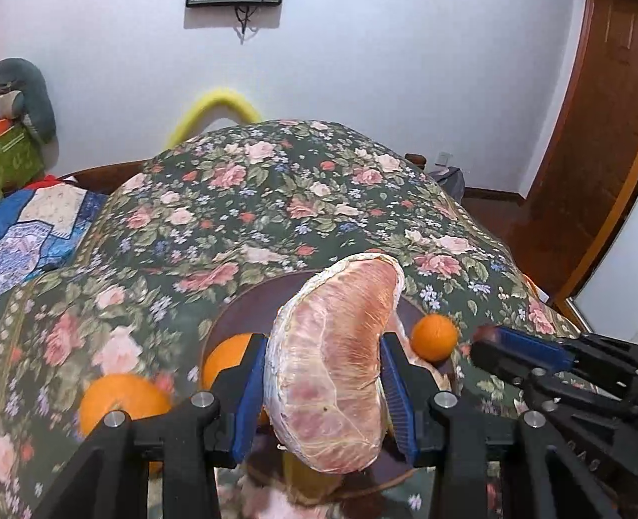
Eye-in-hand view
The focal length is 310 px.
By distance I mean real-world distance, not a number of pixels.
Judging from the image, how far is pixel (250, 180) from pixel (468, 259)?
about 360 millimetres

What distance is pixel (250, 180) from the camera at?
about 496 millimetres

From the viewpoint of this shot, is pixel (371, 470) under 300 millimetres away?
yes

How far is pixel (208, 79) from where the picture was taken?
about 1112 millimetres

